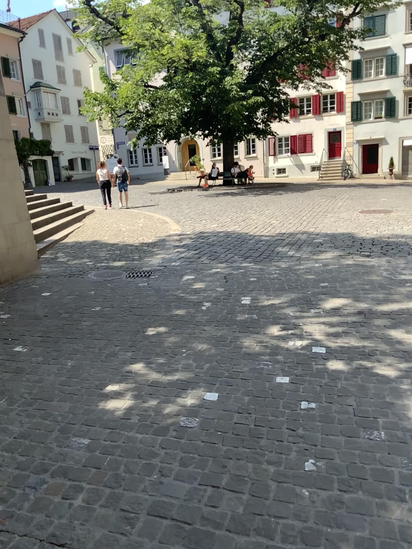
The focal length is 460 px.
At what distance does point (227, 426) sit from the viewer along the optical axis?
2484 millimetres

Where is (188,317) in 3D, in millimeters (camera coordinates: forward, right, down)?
(4281, -169, 418)

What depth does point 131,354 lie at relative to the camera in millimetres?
3516

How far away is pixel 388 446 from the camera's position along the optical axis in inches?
89.2

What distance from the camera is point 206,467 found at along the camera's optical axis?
84.6 inches

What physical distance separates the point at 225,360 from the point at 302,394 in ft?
2.34

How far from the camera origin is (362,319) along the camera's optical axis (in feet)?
13.4

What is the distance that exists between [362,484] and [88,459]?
1.29 m

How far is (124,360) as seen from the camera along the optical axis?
3400mm

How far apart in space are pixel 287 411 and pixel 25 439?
1.45 metres

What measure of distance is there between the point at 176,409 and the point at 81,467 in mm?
653

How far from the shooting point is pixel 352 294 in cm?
478

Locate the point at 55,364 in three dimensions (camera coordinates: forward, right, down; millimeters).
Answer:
(3377, -1118, 679)

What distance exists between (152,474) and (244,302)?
8.85 feet

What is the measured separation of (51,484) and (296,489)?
1.10 m

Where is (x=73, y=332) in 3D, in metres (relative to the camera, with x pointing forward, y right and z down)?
(4.03, -1.18, 0.53)

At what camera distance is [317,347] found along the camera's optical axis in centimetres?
353

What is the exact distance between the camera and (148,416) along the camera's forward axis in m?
2.61
